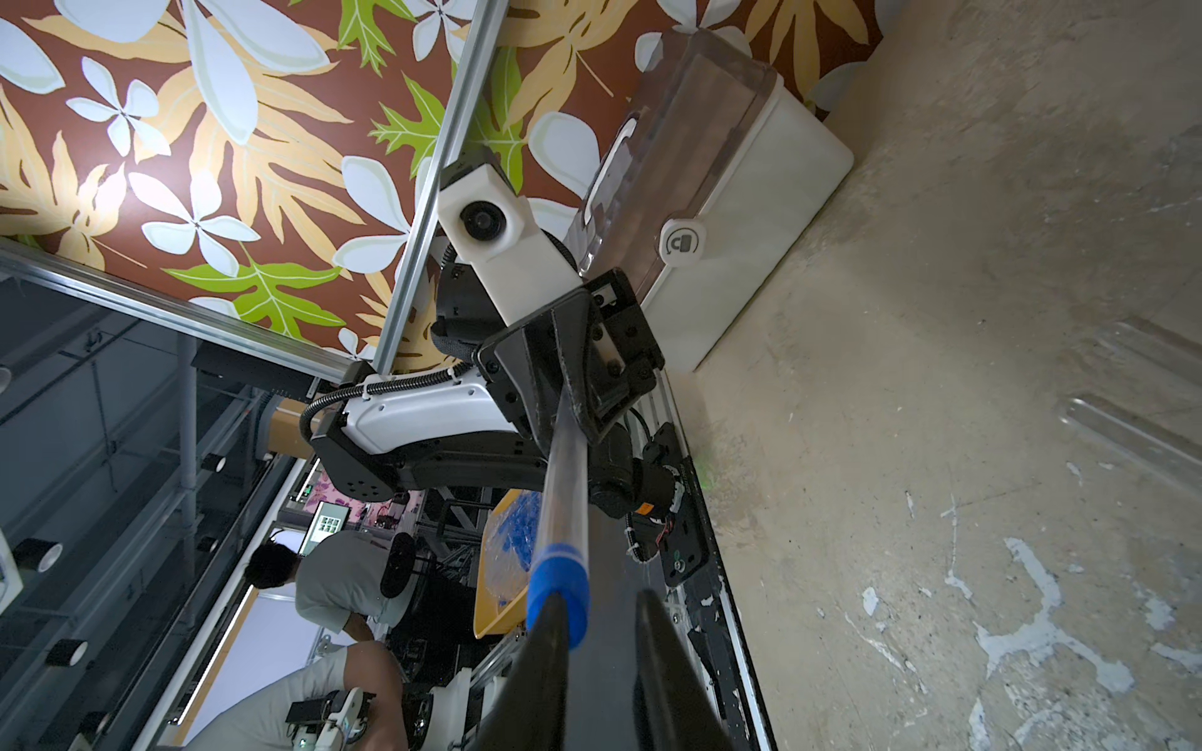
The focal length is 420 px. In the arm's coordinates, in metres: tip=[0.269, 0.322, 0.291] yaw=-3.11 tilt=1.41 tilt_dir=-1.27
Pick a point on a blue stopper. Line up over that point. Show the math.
Blue stopper: at (557, 577)
Going straight down, the gripper lands at: (601, 614)
Offset right in the image ≈ 0.001 m
Offset up in the image ≈ 0.005 m
Image right, in the arm's axes = (cos(yaw), sin(yaw)) = (cos(-3.11), sin(-3.11)) = (-1.000, -0.032)
Image up, in the arm's axes = (-sin(yaw), cos(yaw)) = (0.032, -1.000)
Move = offset right × image right + offset up × image up = 0.001 × (-1.000, -0.032) + 0.005 × (0.032, -1.000) = (-0.001, -0.005) m
Target = tip + move = (0.269, 0.322) + (-0.001, -0.005) = (0.268, 0.317) m
Distance to move = √((-0.001)² + (-0.005)²) = 0.005 m
Already lined up (within 0.02 m)? 0.005 < 0.02, so yes
